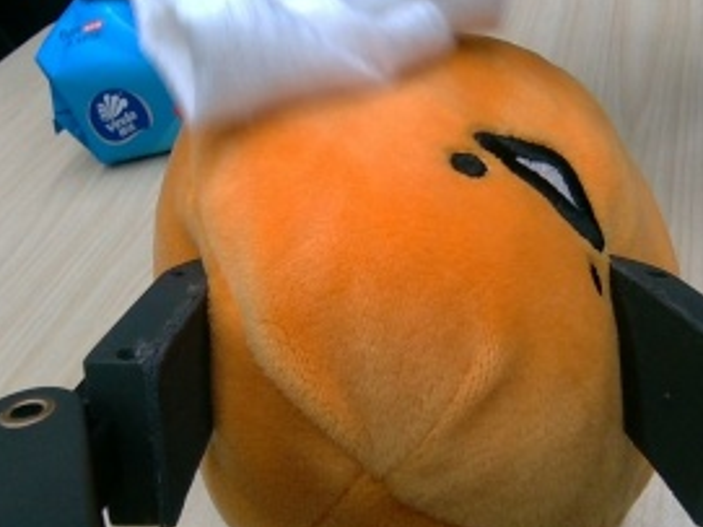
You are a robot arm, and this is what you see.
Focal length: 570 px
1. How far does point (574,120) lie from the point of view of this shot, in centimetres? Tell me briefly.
Along the camera's viewing axis, point (574,120) is 9.3 cm out.
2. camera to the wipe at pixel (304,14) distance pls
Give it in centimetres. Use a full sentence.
The camera is separated from the wipe at pixel (304,14) by 9.5 cm.
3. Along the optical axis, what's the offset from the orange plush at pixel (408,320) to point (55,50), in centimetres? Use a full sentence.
Subtracting the depth of the orange plush at pixel (408,320) from that of point (55,50) gives 21.3 cm.
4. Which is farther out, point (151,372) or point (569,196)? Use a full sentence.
When point (151,372) and point (569,196) are compared by camera distance, the farther is point (569,196).
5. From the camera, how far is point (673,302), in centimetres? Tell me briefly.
Point (673,302) sits 7.5 cm from the camera.
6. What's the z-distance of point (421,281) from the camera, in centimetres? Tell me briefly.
The camera depth at point (421,281) is 7.1 cm.
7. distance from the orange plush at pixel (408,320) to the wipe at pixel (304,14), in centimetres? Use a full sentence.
A straight line from the orange plush at pixel (408,320) to the wipe at pixel (304,14) would be 5.7 cm long.
